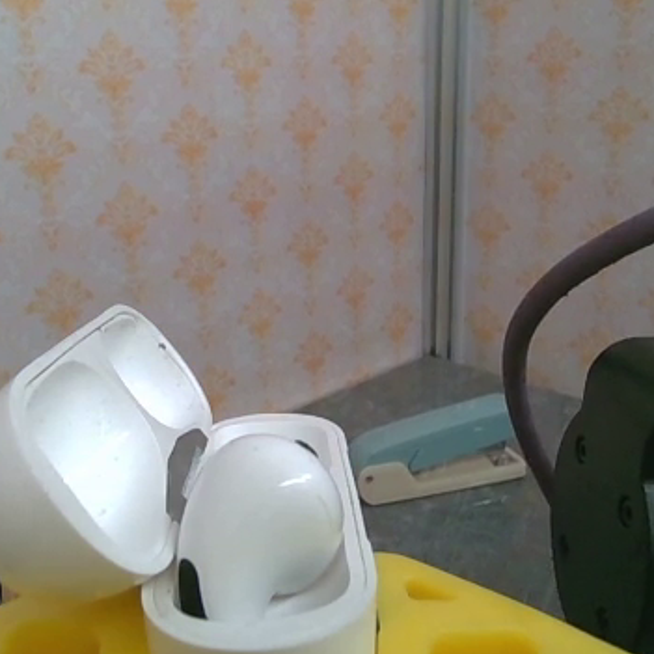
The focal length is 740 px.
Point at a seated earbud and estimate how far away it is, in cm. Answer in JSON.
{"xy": [263, 517], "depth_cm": 7.5}
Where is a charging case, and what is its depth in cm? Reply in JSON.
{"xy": [60, 461], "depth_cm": 7.5}
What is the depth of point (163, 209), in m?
0.66
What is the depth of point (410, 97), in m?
0.84
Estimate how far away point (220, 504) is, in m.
0.08
